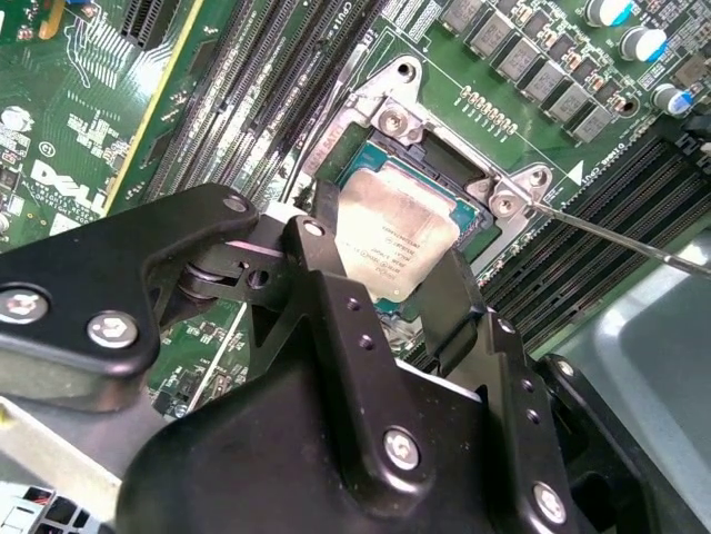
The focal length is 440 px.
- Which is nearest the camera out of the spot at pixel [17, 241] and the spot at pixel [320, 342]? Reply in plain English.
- That's the spot at pixel [320, 342].
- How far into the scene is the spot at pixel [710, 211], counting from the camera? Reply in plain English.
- Roughly 148 mm.
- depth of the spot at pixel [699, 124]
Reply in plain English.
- The spot at pixel [699, 124] sits about 122 mm away.
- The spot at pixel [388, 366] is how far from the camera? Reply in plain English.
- 75 mm from the camera.
